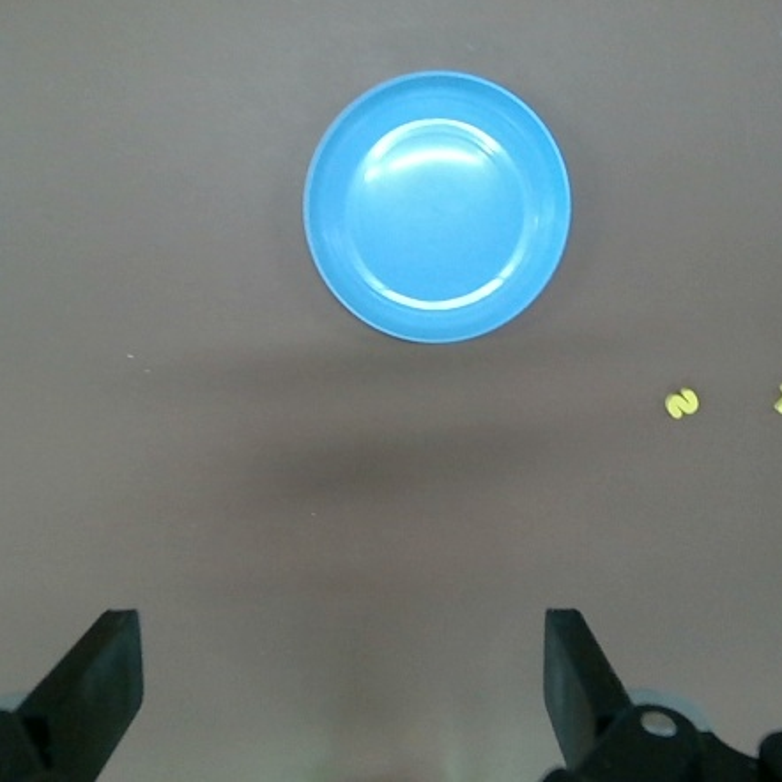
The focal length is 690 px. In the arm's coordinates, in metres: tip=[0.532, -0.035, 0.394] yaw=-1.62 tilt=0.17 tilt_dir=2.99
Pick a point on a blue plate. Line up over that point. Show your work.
Blue plate: pixel (439, 188)
Going straight down, the gripper lands at: (382, 319)
Gap right in the picture ≈ 0.044 m
Gap up in the picture ≈ 0.098 m
Picture right, in the arm's axes = (cos(yaw), sin(yaw)) = (cos(-1.62), sin(-1.62)) = (-0.049, -0.999)
Picture up, in the arm's axes = (-sin(yaw), cos(yaw)) = (0.999, -0.049)
Move = gap right · picture right + gap up · picture up = 0.044 · (-0.049, -0.999) + 0.098 · (0.999, -0.049) = (0.096, -0.049) m
Target = tip + move = (0.532, -0.035) + (0.096, -0.049) = (0.628, -0.084) m
Length of the move = √(0.096² + (-0.049)²) = 0.108 m
Lined up before the move (within 0.02 m)? 0.108 ≥ 0.02, so no
